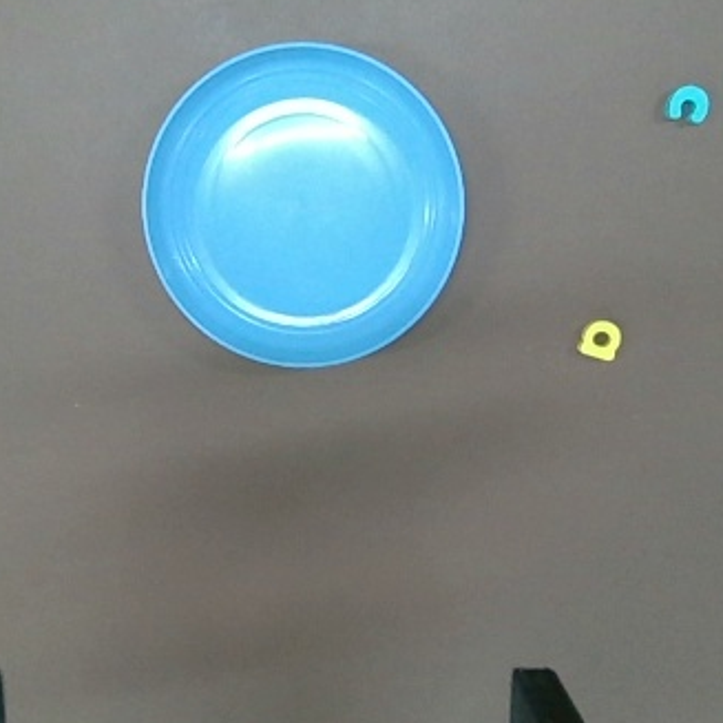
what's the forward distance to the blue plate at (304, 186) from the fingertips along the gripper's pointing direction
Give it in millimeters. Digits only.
389
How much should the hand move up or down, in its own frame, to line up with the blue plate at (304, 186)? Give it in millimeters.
up by 140
